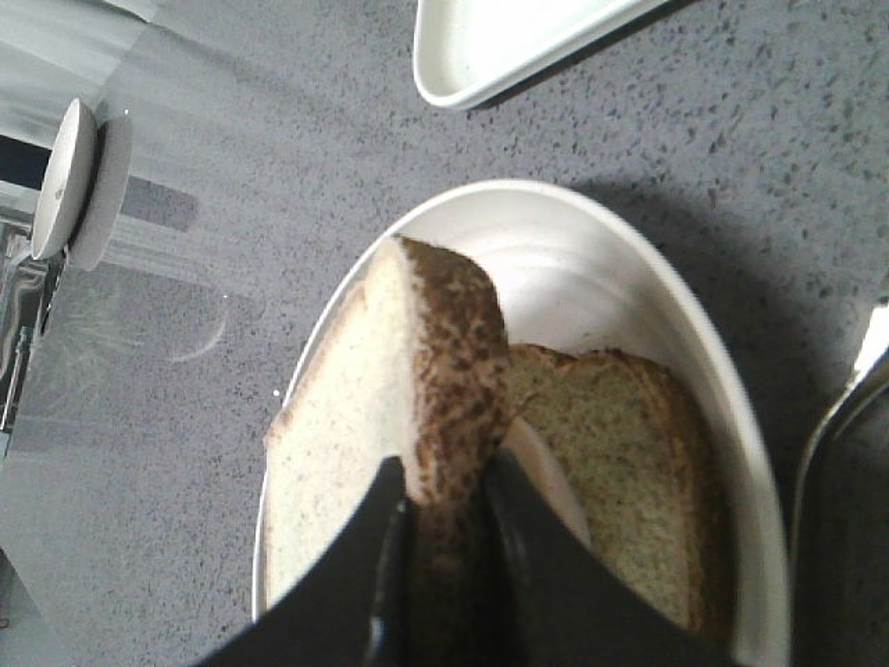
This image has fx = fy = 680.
(1) In the photo, does the round plate at x=581, y=284 appear to the left of the hand? (yes/no)
Solution: No
(2) Is the bread at x=625, y=431 positioned to the left or right of the gripper in this frame?
Solution: Right
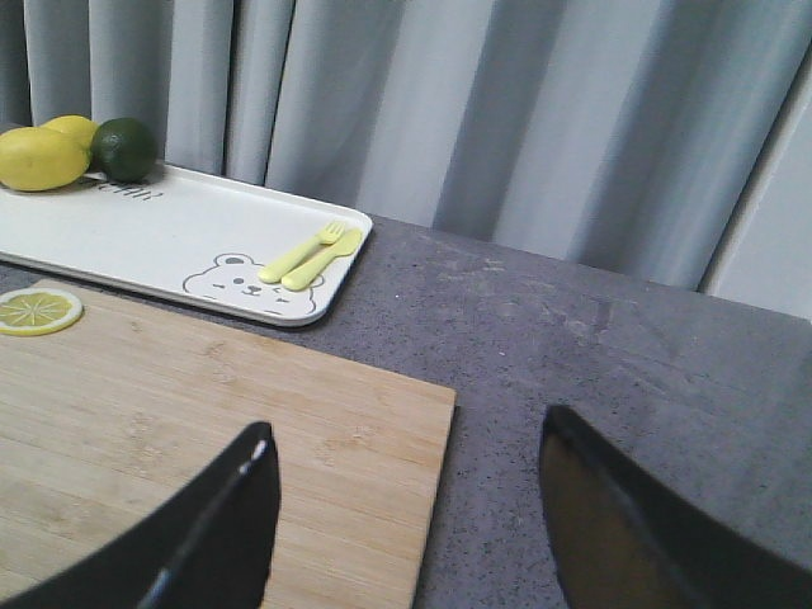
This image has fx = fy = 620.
(3) In the photo, does the cutting board at x=119, y=402 appear to the left of the hand? (yes/no)
Solution: Yes
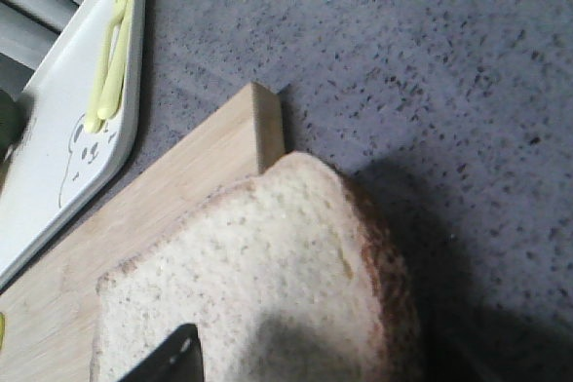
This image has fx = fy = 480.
(4) In the photo, does the cutting board at x=51, y=307 appear to the left of the hand? (yes/no)
Solution: Yes
